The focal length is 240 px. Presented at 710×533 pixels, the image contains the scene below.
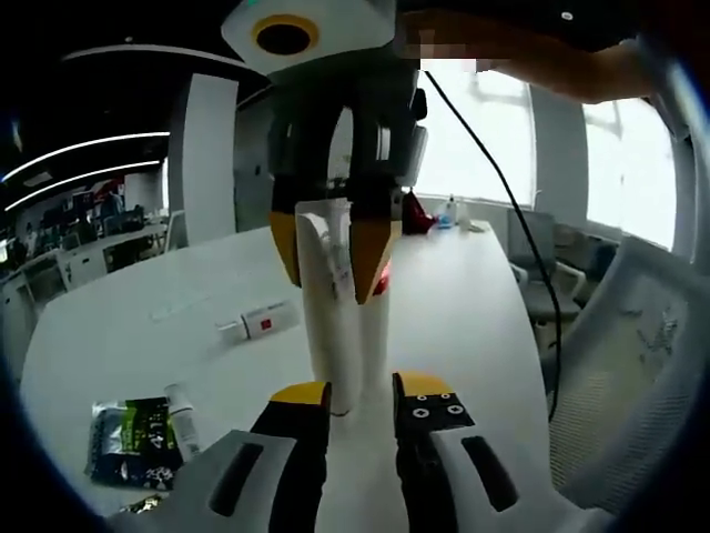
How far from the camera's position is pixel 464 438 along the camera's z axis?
0.050 metres

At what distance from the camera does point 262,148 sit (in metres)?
2.911

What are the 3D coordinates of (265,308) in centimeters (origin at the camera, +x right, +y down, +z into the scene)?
(-13.7, 6.1, 32.1)

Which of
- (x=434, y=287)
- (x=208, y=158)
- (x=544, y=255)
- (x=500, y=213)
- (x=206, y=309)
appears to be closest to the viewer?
(x=206, y=309)

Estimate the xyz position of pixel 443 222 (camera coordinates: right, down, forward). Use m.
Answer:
(0.470, -0.245, 1.245)

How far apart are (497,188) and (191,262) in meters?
2.436

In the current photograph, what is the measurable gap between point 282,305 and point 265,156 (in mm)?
3308

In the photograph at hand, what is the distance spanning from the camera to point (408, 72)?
8.2 centimetres

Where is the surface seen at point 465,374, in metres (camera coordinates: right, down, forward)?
(0.123, 0.125, 0.231)

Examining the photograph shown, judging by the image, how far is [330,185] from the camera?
0.129 m

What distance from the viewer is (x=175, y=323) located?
305mm

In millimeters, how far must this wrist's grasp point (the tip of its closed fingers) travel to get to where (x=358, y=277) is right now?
45

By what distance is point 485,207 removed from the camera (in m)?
2.007

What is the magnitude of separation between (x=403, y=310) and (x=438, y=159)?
221.5 cm

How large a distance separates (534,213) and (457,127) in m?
1.224

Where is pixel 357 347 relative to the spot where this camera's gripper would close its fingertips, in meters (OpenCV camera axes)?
(0.001, 0.009, 0.042)

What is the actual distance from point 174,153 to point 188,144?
29.6cm

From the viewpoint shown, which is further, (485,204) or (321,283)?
(485,204)

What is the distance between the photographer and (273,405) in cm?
7.1

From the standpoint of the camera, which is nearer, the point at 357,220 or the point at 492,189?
the point at 357,220

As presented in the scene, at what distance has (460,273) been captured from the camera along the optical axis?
1.807ft

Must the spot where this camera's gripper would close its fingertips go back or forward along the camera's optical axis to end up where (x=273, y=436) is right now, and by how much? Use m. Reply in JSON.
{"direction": "back", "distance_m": 0.072}

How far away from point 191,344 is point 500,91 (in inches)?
112.12

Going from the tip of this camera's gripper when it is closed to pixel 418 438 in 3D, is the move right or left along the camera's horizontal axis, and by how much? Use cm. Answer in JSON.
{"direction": "right", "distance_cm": 2.0}

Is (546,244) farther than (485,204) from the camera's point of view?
No

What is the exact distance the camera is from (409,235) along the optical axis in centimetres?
100.0

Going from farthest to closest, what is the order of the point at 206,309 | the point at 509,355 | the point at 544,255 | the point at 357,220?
the point at 544,255 > the point at 206,309 > the point at 509,355 > the point at 357,220
